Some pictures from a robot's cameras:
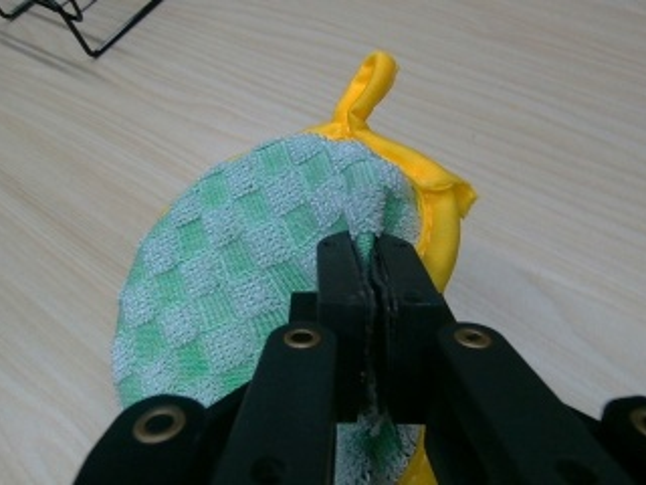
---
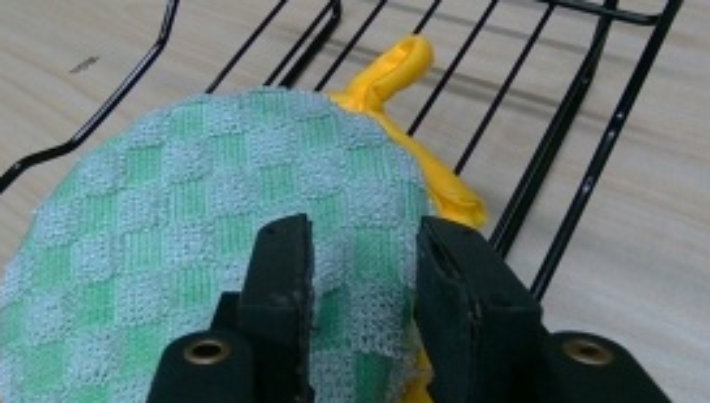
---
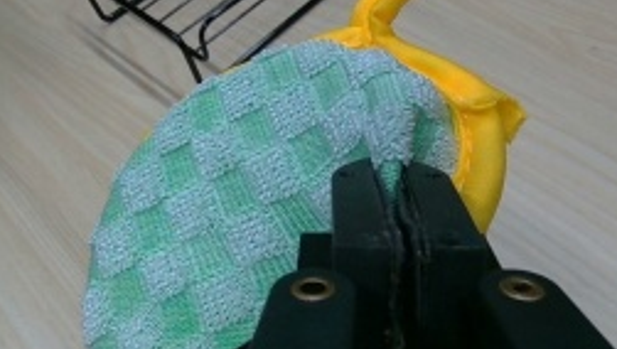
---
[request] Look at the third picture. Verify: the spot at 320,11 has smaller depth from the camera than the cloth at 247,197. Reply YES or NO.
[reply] NO
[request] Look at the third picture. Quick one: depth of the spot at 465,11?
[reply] Around 13.2 inches.
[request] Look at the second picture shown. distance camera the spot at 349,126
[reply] 5.4 inches, roughly.
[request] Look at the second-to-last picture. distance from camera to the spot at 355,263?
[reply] Estimated at 3.9 inches.
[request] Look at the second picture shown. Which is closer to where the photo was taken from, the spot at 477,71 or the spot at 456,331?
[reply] The spot at 456,331, by the look of it.
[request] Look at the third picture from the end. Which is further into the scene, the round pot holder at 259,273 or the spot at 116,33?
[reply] That's the spot at 116,33.
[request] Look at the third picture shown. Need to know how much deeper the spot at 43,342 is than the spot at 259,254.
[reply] It's 5.1 inches farther away.
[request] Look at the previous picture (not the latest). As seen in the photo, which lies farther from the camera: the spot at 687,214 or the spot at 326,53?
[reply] Farther: the spot at 326,53
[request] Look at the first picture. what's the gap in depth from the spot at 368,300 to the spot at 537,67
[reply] 7.8 inches behind.
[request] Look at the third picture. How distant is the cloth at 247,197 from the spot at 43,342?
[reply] Around 7.0 inches.
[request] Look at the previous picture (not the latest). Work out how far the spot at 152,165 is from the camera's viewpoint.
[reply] I'd estimate 5.4 inches.
